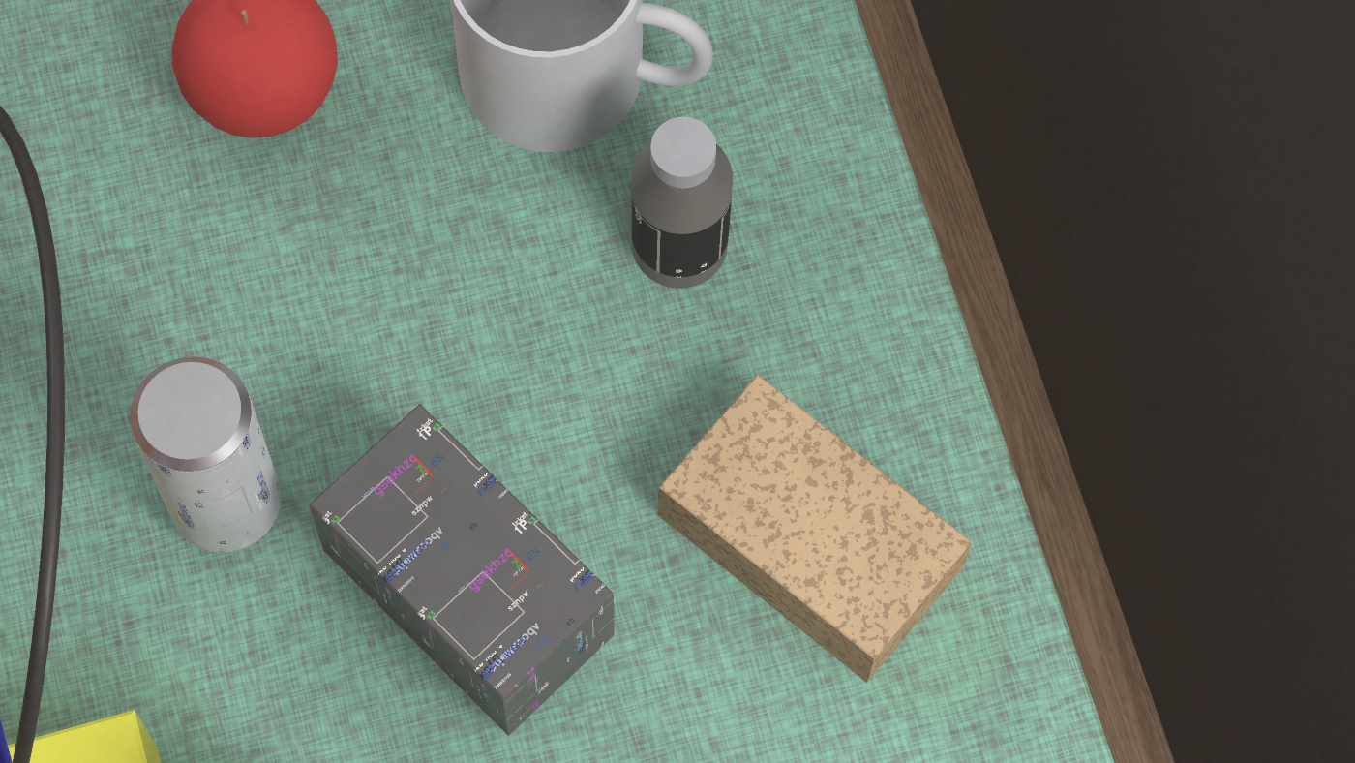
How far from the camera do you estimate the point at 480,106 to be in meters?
1.555

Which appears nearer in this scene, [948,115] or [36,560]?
[36,560]

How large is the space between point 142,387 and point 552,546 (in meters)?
0.196

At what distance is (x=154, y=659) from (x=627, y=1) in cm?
39.4

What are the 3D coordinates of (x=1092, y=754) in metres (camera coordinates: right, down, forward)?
(0.193, 0.174, 1.473)

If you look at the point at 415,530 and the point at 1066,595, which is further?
the point at 1066,595

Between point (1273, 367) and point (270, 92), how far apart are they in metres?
0.587

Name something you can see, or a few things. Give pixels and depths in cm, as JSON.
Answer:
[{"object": "box", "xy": [464, 568], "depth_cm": 142.1}]

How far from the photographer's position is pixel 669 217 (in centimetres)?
146.8

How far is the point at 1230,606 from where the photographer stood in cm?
196.5

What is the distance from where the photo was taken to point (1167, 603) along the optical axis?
2121 millimetres

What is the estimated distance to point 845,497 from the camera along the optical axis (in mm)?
1465

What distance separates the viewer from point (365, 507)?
1430mm

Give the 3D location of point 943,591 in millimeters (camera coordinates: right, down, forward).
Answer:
(126, 99, 1495)

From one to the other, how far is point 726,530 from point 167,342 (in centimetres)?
29.3

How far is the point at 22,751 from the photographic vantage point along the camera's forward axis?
4.304 feet

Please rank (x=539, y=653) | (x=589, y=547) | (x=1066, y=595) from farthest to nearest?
(x=1066, y=595)
(x=589, y=547)
(x=539, y=653)

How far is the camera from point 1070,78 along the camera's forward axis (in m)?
2.008
